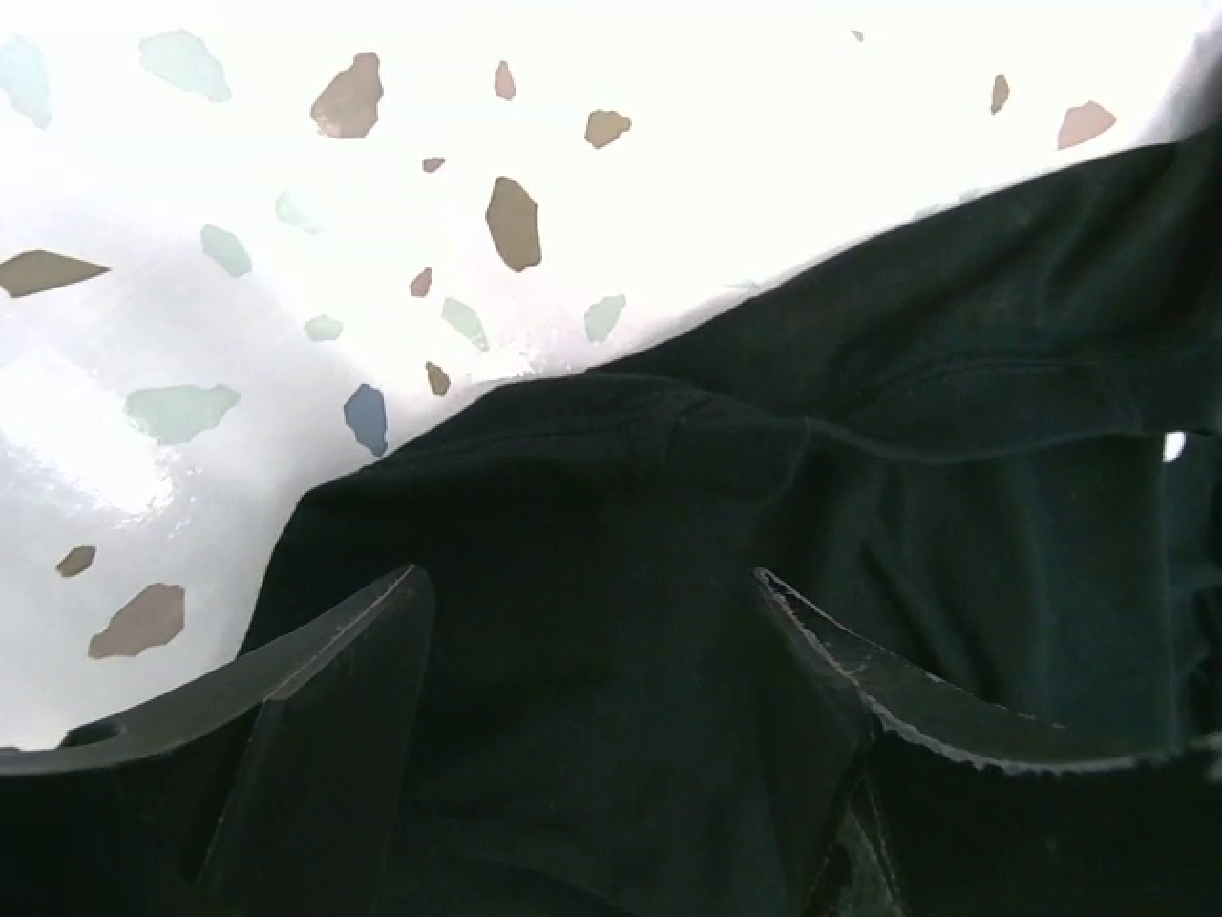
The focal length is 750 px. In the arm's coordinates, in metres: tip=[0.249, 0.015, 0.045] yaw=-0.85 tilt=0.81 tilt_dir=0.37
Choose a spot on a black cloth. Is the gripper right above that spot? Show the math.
Black cloth: pixel (919, 430)
Spot straight below the gripper: (541, 554)
Offset right in the picture ≈ 0.102 m
Offset up in the picture ≈ 0.029 m
Picture right, in the arm's axes = (cos(yaw), sin(yaw)) = (cos(-0.85), sin(-0.85)) = (0.660, -0.751)
Picture up, in the arm's axes = (-sin(yaw), cos(yaw)) = (0.751, 0.660)
Move = offset right * picture right + offset up * picture up = 0.102 * (0.660, -0.751) + 0.029 * (0.751, 0.660) = (0.089, -0.057) m
New position = tip + move = (0.249, 0.015) + (0.089, -0.057) = (0.338, -0.042) m
Length of the move = sqrt(0.089^2 + (-0.057)^2) = 0.106 m
Lined up (within 0.02 m)? 0.106 >= 0.02, so no
